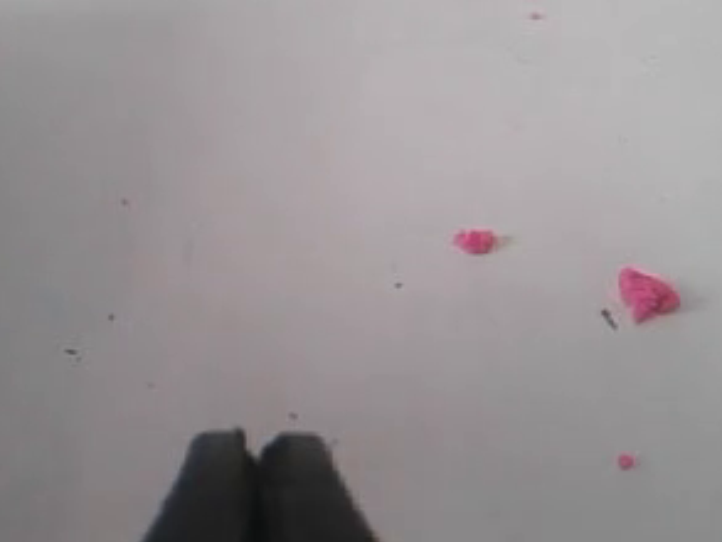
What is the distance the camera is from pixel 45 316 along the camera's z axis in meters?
0.333

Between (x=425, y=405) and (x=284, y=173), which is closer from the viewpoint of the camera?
(x=425, y=405)

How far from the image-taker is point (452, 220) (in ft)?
1.161

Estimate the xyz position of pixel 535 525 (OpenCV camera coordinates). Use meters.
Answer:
(0.039, 0.057, 0.281)

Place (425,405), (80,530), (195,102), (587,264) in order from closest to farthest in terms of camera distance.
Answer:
1. (80,530)
2. (425,405)
3. (587,264)
4. (195,102)

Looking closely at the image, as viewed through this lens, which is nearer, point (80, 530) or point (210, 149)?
point (80, 530)

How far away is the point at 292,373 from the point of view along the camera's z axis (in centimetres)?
31.5

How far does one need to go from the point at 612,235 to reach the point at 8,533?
0.591ft

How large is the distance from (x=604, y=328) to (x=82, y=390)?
0.447ft

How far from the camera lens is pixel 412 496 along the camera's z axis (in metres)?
0.288

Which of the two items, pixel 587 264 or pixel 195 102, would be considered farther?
pixel 195 102

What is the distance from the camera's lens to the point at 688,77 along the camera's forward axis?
398mm

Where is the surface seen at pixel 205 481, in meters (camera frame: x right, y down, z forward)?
(-0.013, 0.018, 0.104)

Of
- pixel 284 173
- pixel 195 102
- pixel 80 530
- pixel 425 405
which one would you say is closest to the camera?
pixel 80 530

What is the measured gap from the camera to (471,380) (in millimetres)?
312

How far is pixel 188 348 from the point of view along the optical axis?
0.323m

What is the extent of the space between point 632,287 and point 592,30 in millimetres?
123

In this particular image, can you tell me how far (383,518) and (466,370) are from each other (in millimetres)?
49

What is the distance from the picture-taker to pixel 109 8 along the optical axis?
450 mm

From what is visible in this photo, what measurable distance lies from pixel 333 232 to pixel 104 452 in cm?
9.5

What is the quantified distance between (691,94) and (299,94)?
0.124 metres

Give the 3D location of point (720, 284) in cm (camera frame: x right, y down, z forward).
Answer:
(9.4, 0.3, 33.3)

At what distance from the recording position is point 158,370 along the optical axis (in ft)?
1.042
